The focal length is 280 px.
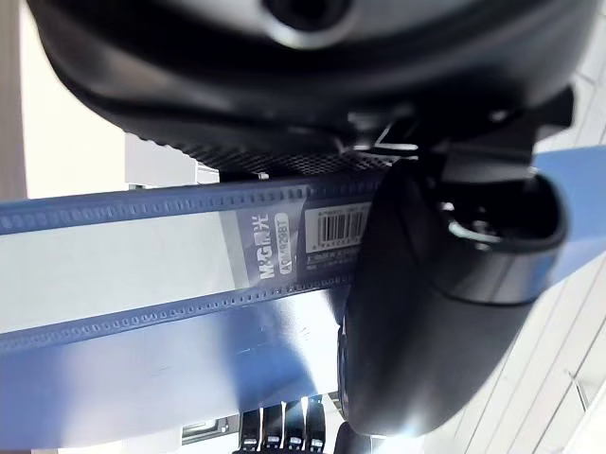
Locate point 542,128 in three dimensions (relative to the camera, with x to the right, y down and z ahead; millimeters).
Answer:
(39, -20, 48)

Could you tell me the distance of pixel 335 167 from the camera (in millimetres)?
69

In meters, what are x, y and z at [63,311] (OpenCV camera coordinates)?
(-0.064, 0.018, 0.071)

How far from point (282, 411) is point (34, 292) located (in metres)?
0.190

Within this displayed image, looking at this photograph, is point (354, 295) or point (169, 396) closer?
point (354, 295)

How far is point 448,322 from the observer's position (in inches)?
2.06

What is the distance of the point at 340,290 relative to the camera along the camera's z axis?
8.9 cm

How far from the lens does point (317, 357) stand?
129mm

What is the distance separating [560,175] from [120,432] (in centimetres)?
21.5

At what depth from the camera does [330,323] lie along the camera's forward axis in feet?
0.340

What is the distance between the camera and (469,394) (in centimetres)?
6.6

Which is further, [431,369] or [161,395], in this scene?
[161,395]

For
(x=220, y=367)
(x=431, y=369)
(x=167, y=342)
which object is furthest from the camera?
(x=220, y=367)

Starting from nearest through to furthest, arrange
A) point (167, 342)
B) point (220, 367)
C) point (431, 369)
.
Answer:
point (431, 369) → point (167, 342) → point (220, 367)

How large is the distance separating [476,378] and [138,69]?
0.290 feet

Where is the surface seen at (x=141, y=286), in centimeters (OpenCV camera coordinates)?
(-4.4, 1.1, 7.1)

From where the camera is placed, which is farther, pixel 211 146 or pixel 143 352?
pixel 143 352

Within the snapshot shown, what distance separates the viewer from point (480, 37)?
4.1cm

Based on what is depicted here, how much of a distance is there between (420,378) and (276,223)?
4.8cm

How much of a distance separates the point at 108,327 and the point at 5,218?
0.036 meters

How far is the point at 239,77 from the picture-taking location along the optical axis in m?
0.046

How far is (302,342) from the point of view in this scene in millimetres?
113
